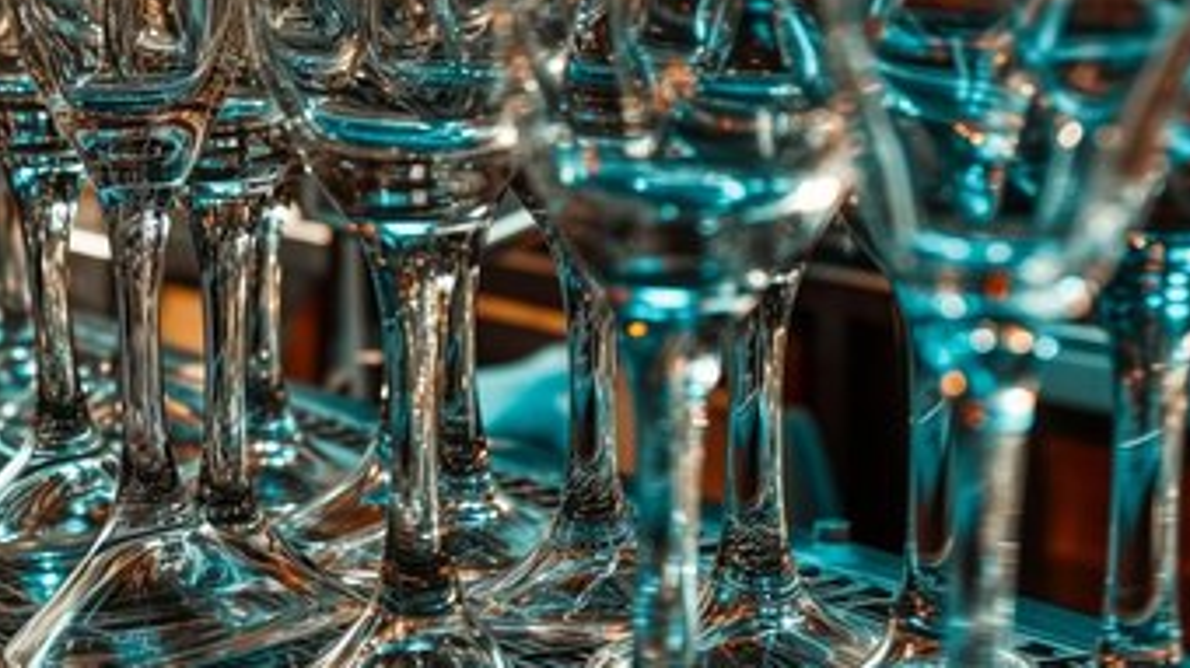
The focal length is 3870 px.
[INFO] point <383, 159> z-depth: 80.0 centimetres
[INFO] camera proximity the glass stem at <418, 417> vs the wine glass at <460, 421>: the glass stem
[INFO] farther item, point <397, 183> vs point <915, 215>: point <397, 183>
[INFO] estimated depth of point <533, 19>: 71.2 centimetres
